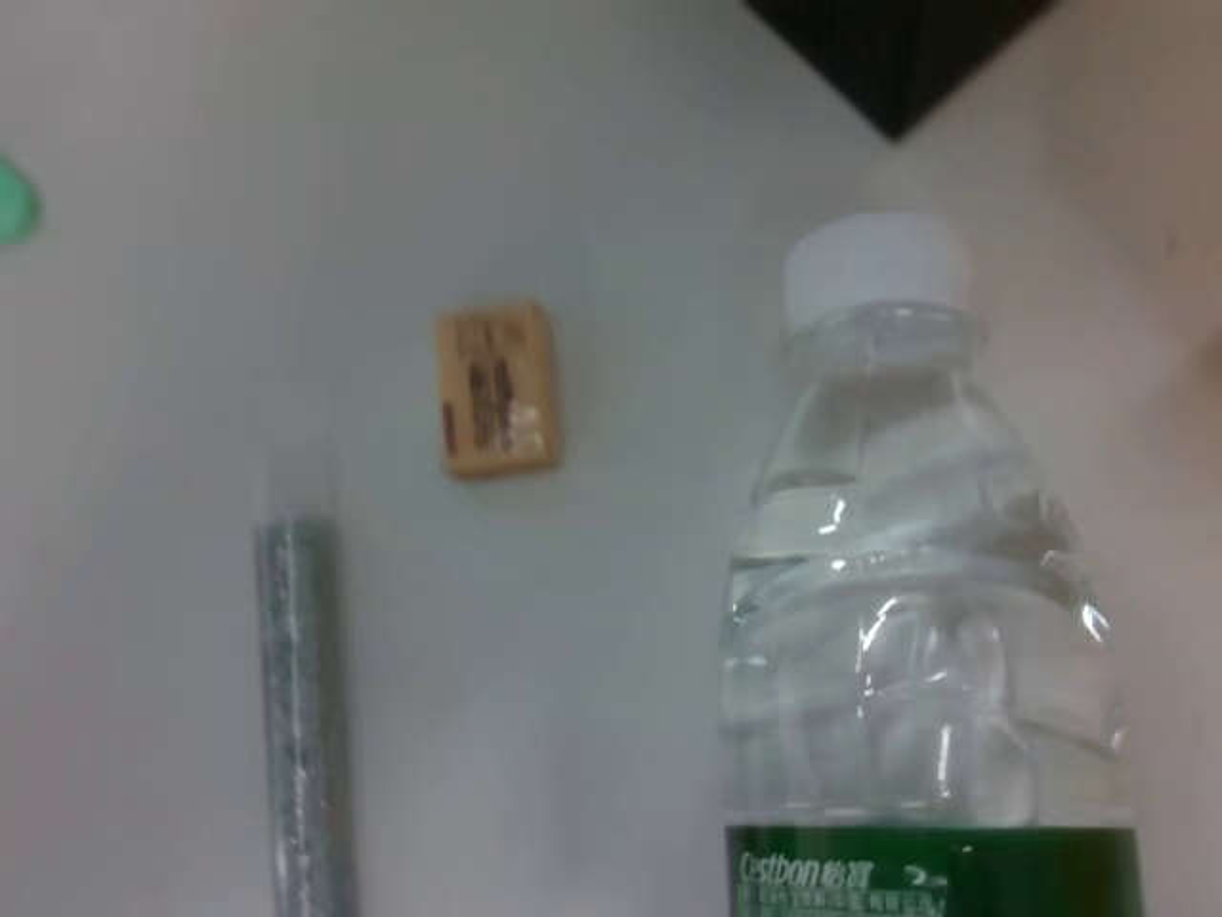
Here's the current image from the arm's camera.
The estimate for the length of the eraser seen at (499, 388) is 0.033 m.
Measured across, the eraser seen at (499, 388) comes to 0.022 m.
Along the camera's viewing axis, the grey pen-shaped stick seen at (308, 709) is 0.218 m out.
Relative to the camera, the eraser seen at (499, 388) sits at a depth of 0.223 m.
